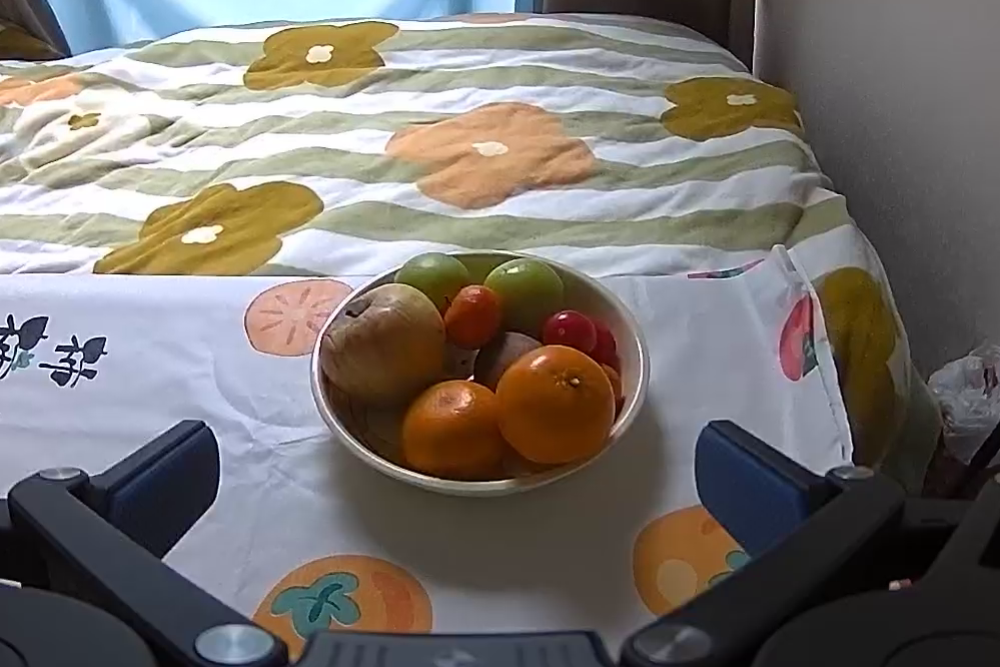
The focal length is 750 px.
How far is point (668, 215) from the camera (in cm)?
90.9
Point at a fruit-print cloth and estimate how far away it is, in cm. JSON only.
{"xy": [309, 542], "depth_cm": 37.5}
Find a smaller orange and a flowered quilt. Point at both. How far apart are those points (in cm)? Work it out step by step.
Smaller orange: pixel (448, 429), depth ≈ 37.6 cm
Flowered quilt: pixel (599, 143), depth ≈ 106.5 cm
Offset in the image plane ≈ 32.9 cm
Depth offset = 106.5 - 37.6 = 68.9 cm
Straight-line distance = sqrt(offset in the image plane^2 + depth offset^2) = sqrt(32.9^2 + 68.9^2) = 76.4 cm
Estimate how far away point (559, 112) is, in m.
1.139
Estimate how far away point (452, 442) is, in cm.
37.3
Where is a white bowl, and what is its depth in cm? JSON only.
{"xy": [359, 429], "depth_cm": 41.8}
